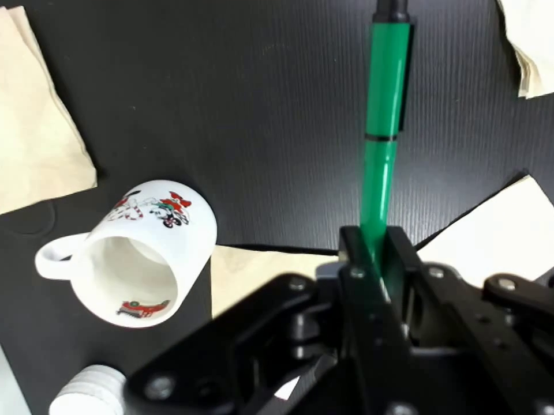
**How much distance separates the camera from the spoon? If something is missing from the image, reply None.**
None

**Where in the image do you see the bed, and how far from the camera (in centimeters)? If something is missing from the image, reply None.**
None

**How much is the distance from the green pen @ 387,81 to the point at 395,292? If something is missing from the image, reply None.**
about 7.2 cm

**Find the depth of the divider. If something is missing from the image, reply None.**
None

